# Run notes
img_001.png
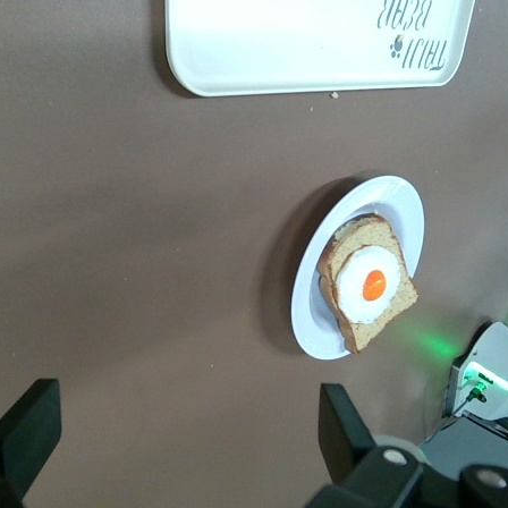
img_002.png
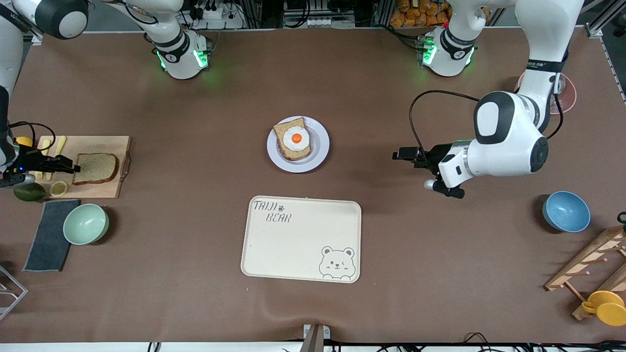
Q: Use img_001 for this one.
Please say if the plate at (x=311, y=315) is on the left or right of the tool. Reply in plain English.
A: Relative to the gripper, the plate at (x=311, y=315) is on the right.
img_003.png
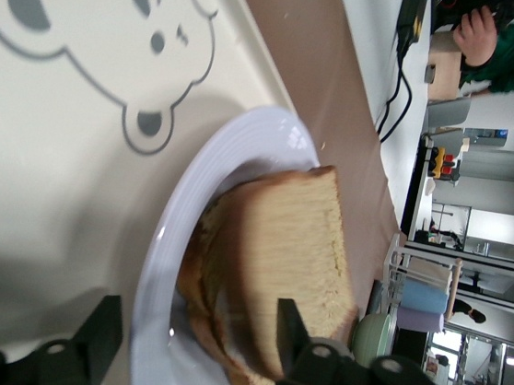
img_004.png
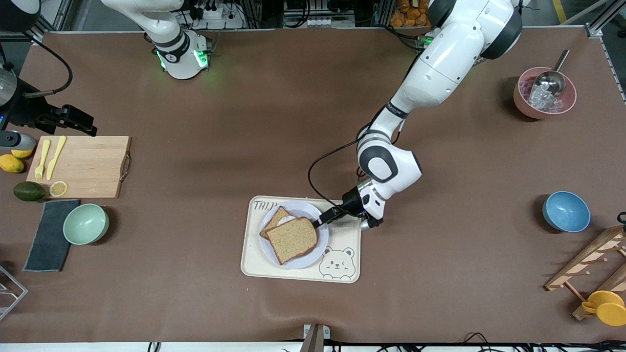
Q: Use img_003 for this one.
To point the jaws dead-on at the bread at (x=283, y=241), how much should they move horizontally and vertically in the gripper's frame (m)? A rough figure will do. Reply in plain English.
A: Aiming the tool tip at the bread at (x=283, y=241) without moving forward requires 0.05 meters right and 0.03 meters up.
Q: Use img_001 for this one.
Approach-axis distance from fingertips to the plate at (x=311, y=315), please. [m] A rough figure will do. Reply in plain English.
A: Depth-wise, along the approach, the plate at (x=311, y=315) lies in front of the fingers by 0.30 meters.
